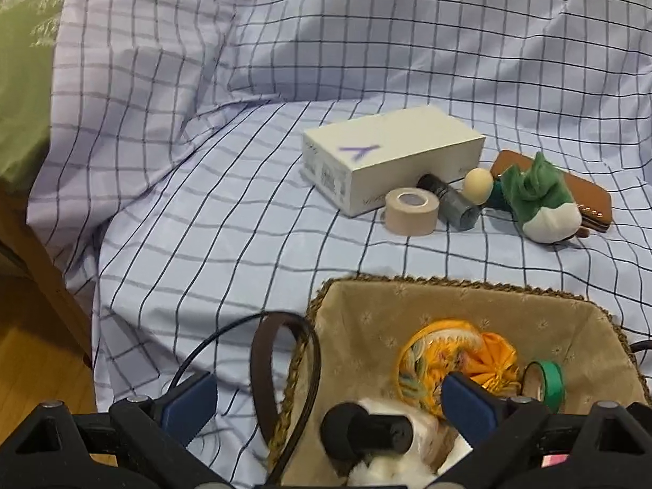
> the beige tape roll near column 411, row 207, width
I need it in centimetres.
about 4.6 centimetres
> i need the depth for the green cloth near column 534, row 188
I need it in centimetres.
about 29.8 centimetres
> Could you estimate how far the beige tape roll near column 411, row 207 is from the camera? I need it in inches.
about 13.3 inches
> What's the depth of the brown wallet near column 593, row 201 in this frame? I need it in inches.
about 14.6 inches
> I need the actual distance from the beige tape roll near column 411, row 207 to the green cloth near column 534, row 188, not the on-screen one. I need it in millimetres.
about 112 millimetres
